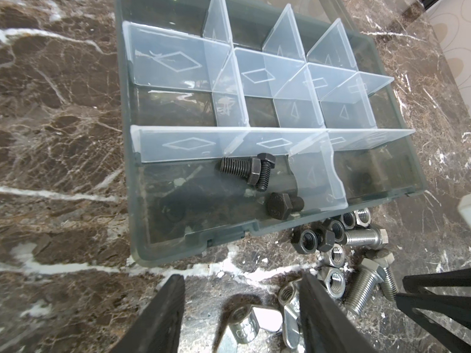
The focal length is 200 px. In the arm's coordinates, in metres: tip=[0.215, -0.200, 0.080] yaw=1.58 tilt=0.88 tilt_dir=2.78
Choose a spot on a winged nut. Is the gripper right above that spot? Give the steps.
Winged nut: pixel (248, 320)
Spot straight below the gripper: (199, 272)
Offset right in the picture: about 0.034 m
Offset up in the picture: about -0.029 m
Picture right, in the arm's axes = (cos(yaw), sin(yaw)) = (cos(1.58), sin(1.58)) = (-0.009, 1.000)
Picture up, in the arm's axes = (-sin(yaw), cos(yaw)) = (-1.000, -0.009)
Move = offset right * picture right + offset up * picture up = 0.034 * (-0.009, 1.000) + (-0.029) * (-1.000, -0.009) = (0.029, 0.034) m
Goal = tip + move = (0.215, -0.200) + (0.029, 0.034) = (0.244, -0.166) m
Distance to move = sqrt(0.029^2 + 0.034^2) = 0.045 m
Lined up (within 0.02 m)? 0.045 >= 0.02, so no
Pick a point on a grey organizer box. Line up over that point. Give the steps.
Grey organizer box: pixel (173, 229)
Spot straight below the gripper: (199, 272)
Offset right in the picture: about -0.023 m
Offset up in the picture: about 0.029 m
Picture right, in the arm's axes = (cos(yaw), sin(yaw)) = (cos(1.58), sin(1.58)) = (-0.009, 1.000)
Picture up, in the arm's axes = (-sin(yaw), cos(yaw)) = (-1.000, -0.009)
Move = offset right * picture right + offset up * picture up = -0.023 * (-0.009, 1.000) + 0.029 * (-1.000, -0.009) = (-0.029, -0.023) m
Goal = tip + move = (0.215, -0.200) + (-0.029, -0.023) = (0.186, -0.223) m
Distance to move = sqrt((-0.029)^2 + (-0.023)^2) = 0.037 m
Lined up before the move (within 0.02 m)? 0.037 >= 0.02, so no
